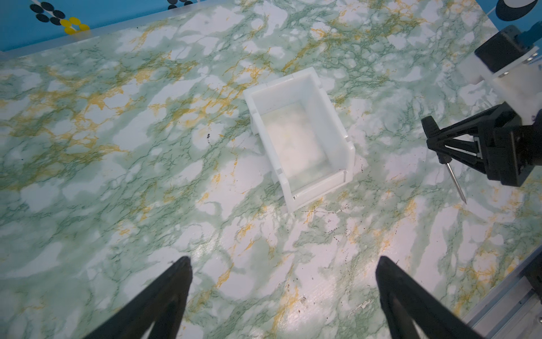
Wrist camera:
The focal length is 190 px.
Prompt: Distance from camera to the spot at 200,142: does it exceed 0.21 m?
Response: yep

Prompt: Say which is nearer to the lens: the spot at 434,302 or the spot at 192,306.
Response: the spot at 434,302

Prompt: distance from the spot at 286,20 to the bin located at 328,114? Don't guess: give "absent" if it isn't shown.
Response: about 0.259 m

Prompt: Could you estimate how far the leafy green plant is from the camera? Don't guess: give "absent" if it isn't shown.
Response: absent

